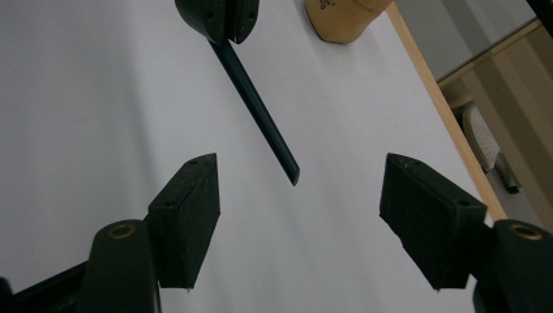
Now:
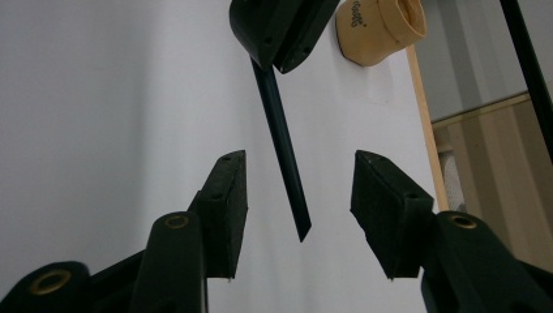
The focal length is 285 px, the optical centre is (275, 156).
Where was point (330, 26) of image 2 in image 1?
[301, 15]
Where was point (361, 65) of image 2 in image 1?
[343, 44]
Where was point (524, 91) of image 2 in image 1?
[533, 18]
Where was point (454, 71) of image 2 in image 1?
[452, 19]
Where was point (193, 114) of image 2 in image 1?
[184, 136]
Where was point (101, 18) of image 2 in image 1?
[77, 74]
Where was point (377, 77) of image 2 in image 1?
[363, 50]
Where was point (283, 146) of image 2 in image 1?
moved
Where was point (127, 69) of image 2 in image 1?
[112, 113]
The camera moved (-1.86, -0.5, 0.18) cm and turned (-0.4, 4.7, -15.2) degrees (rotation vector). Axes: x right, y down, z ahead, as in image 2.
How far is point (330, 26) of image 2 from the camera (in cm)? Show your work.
In image 1: (301, 15)
Lens distortion: small
Without the rotation = (301, 15) rotated by (0.4, -4.7, 15.2) degrees = (314, 22)
Parallax in x = 314 - 330 = -16 px
Pixels from centre = 314 - 275 = 39 px
Depth = (focal length * move right - pixels from centre * move ahead) / parallax = (285 * (-1.86) - 39 * 0.18) / (-16) = (-530.1 - 7.02) / (-16) = -537.12 / (-16) = 33.6 cm
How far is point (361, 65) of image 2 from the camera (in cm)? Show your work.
In image 1: (343, 44)
Lens distortion: small
Without the rotation = (343, 44) rotated by (0.4, -4.7, 15.2) degrees = (346, 62)
Parallax in x = 346 - 361 = -15 px
Pixels from centre = 346 - 275 = 71 px
Depth = (focal length * move right - pixels from centre * move ahead) / parallax = (285 * (-1.86) - 71 * 0.18) / (-15) = (-530.1 - 12.78) / (-15) = -542.88 / (-15) = 36.2 cm
